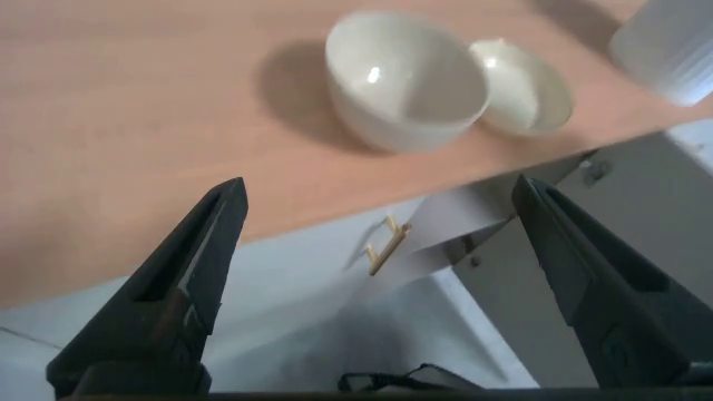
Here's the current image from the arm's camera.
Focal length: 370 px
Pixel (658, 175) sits 53.8 centimetres from the camera.
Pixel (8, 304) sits 19.0 centimetres from the camera.
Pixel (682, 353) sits 6.6 centimetres from the camera.
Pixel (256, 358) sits 88.9 centimetres from the camera.
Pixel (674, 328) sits 7.1 centimetres from the camera.
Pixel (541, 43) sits 52.0 centimetres from the camera.
